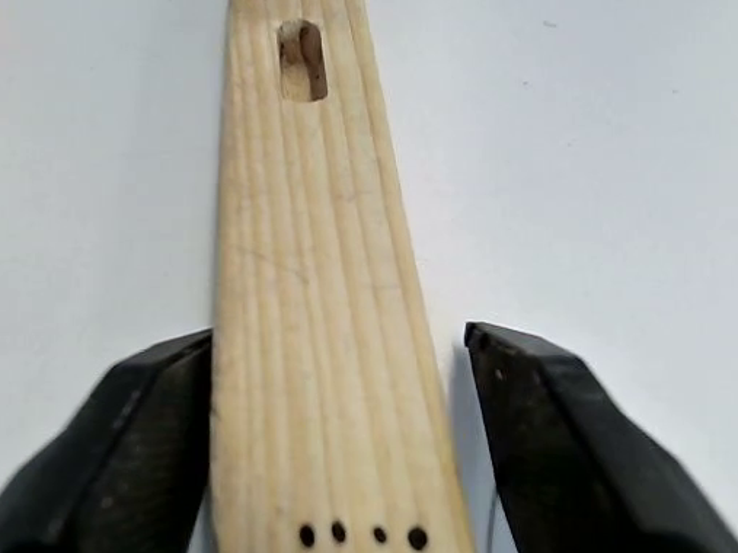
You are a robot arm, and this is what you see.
Between point 527,178 and point 6,309, what's closest to the camera?
=> Point 6,309
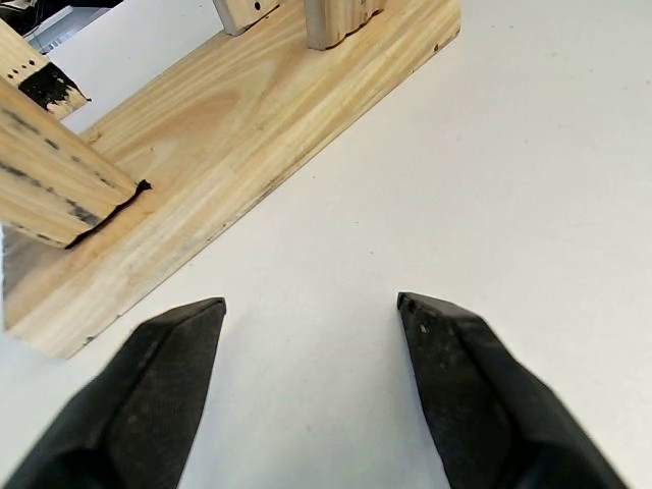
Between point 297,66 and point 306,311, what's closest to the camera?
=> Point 306,311
